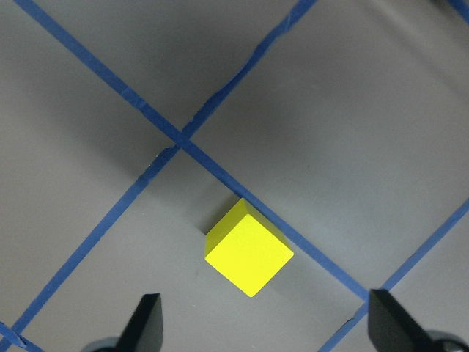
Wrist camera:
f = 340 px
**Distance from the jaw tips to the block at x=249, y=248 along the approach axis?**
3.6 inches or so.

